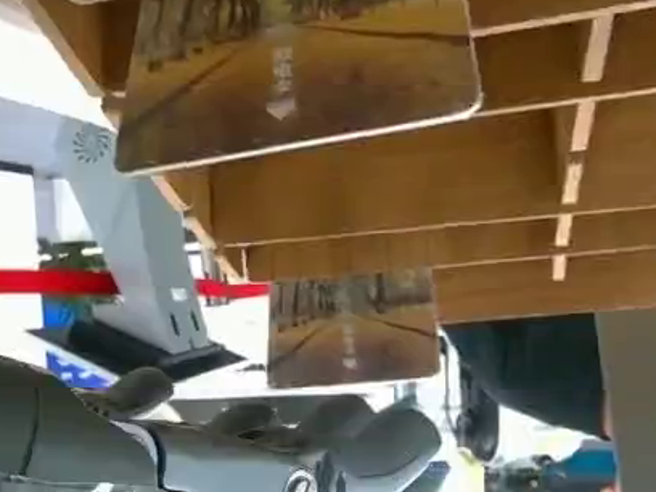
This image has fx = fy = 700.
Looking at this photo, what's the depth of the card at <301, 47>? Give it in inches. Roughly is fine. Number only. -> 4
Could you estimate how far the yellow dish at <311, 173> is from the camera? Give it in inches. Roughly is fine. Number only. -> No yellow dish in view
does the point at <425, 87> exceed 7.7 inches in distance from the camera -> No
